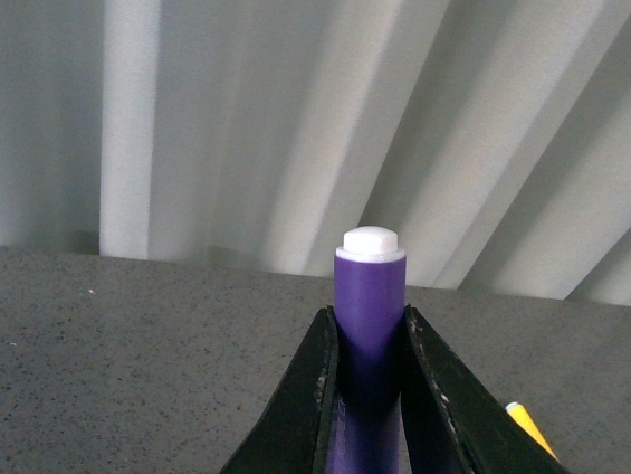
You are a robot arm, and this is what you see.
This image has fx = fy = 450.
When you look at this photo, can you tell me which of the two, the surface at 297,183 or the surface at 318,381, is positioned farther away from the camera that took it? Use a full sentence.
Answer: Of the surface at 297,183 and the surface at 318,381, the more distant from the viewpoint is the surface at 297,183.
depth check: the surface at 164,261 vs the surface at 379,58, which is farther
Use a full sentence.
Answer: Ranking the surface at 164,261 and the surface at 379,58 by depth, the farther comes out as the surface at 164,261.
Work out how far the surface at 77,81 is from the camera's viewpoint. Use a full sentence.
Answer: From where the picture was taken, the surface at 77,81 is about 13.6 inches away.
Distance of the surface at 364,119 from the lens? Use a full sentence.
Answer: The image puts the surface at 364,119 at a depth of 14.4 inches.
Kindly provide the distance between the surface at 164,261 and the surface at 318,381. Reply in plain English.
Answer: Straight-line distance, the surface at 164,261 to the surface at 318,381: 15.5 inches.
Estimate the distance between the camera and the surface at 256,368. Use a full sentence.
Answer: The distance from the camera to the surface at 256,368 comes out to 14.4 inches.
